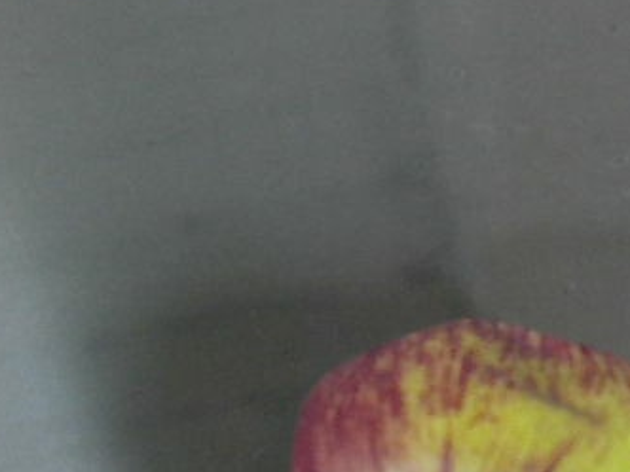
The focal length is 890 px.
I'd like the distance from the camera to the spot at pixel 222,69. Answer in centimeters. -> 16.8 cm.
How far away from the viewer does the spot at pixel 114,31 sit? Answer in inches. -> It's 6.7 in away.
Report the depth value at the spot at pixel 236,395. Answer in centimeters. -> 18.1 cm or so.
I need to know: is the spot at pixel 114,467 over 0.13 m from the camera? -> yes
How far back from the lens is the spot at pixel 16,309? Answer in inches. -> 7.3 in or so.
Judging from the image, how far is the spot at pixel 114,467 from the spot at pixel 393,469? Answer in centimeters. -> Just about 8.9 cm.
